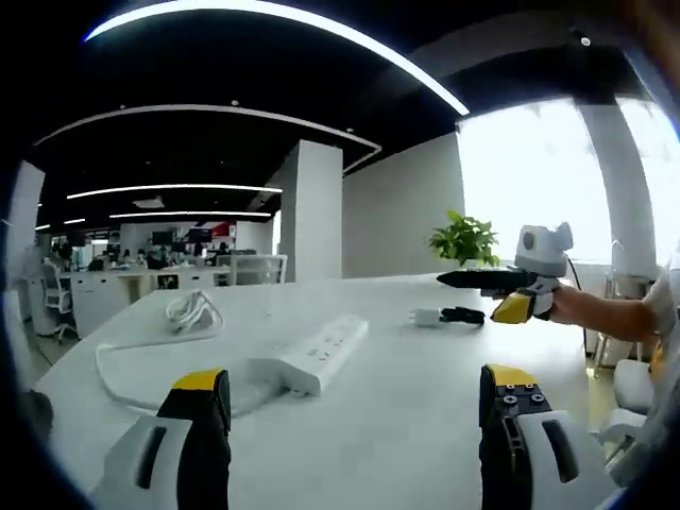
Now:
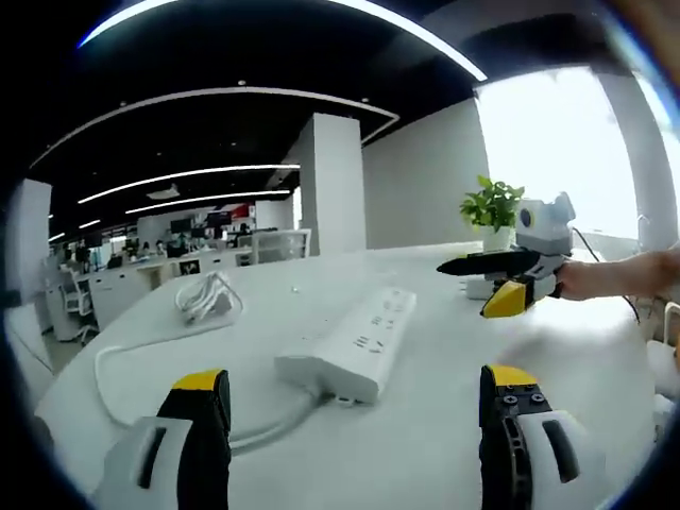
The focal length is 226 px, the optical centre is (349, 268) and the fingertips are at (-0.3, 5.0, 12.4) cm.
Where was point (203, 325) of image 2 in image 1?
[189, 335]
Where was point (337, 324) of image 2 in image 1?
[298, 339]
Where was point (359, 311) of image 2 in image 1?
[317, 332]
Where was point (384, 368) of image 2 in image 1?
[328, 372]
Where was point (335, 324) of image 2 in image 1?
[297, 339]
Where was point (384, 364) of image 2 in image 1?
[328, 370]
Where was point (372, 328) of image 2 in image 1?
[323, 344]
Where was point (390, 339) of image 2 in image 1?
[336, 353]
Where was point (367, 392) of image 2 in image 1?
[314, 387]
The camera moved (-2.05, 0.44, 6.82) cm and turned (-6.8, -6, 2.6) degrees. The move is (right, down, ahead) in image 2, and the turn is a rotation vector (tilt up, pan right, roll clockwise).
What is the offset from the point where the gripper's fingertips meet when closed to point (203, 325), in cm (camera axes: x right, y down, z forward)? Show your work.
In image 1: (189, 335)
Lens distortion: too large to triangulate
Depth ≈ 26.8 cm
Right of the camera ≈ -21.2 cm
Down from the camera ≈ 8.3 cm
Offset = (right, down, depth) - fingertips = (-21.2, 8.3, 26.8) - (-0.3, 5.0, 12.4) = (-20.9, 3.3, 14.4) cm
Between the fingers? no
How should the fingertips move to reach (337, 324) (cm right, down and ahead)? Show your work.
In image 1: (298, 339)
Lens distortion: too large to triangulate
Depth ≈ 21.1 cm
Right of the camera ≈ -1.2 cm
Down from the camera ≈ 5.4 cm
Offset = (right, down, depth) - fingertips = (-1.2, 5.4, 21.1) - (-0.3, 5.0, 12.4) = (-0.9, 0.4, 8.7) cm
Between the fingers? no
